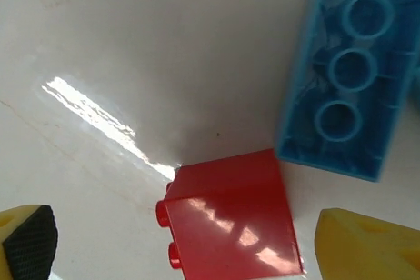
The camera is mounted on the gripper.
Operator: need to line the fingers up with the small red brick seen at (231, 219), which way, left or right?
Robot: Right.
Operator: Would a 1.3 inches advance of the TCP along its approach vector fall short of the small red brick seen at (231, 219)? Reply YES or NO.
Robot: NO.
